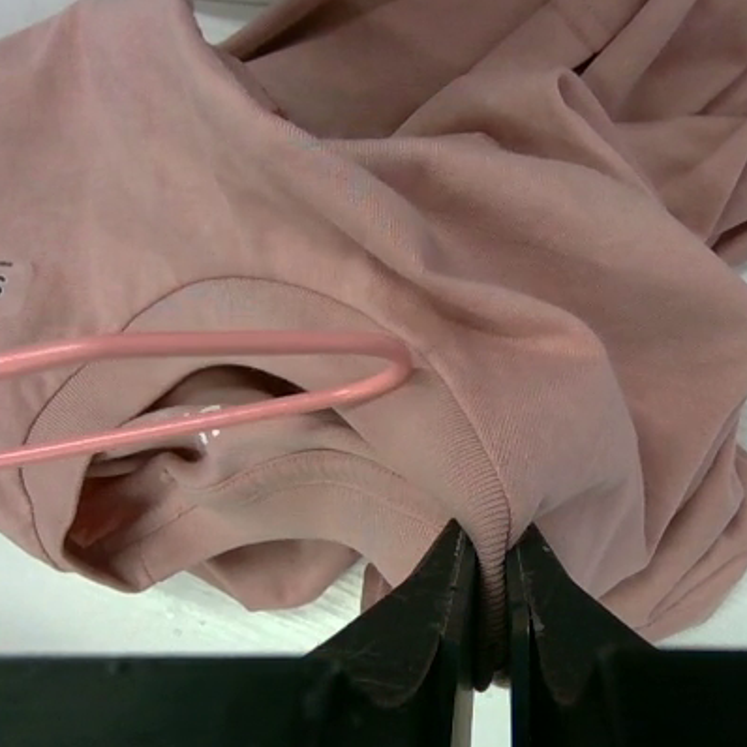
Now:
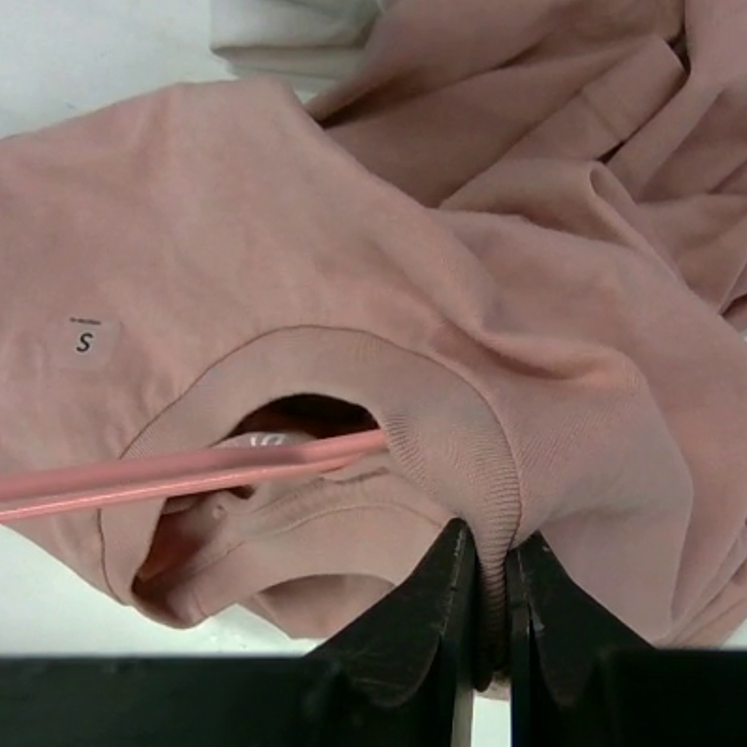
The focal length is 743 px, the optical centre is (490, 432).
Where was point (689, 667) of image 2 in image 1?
on the gripper
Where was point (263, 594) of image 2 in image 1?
[214, 560]
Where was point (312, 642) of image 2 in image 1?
[276, 619]
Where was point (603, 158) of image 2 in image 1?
[576, 69]
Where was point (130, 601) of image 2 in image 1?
[70, 567]
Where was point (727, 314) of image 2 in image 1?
[715, 248]
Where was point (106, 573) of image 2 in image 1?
[39, 537]
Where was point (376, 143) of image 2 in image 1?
[328, 64]
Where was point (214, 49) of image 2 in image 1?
out of view
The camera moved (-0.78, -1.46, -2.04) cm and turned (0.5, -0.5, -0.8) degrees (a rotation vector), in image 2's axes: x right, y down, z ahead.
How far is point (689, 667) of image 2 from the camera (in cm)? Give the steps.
In image 1: it moves with the camera, so can't triangulate
Depth by eye ≈ 3.4 cm
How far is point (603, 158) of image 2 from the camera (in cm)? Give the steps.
In image 1: (576, 69)
Lens distortion: small
Corrected for the turn = (576, 69) rotated by (-0.5, 0.5, 0.8) degrees = (587, 78)
Disparity in y = 78 - 158 = -80 px
Pixels from centre = 78 - 432 = -354 px
Depth = (focal length × move down - pixels from centre × move ahead) / disparity = (743 × (-1.46) - (-354) × (-2.04)) / (-80) = (-1084.78 - 722.16) / (-80) = -1806.94 / (-80) = 22.6 cm
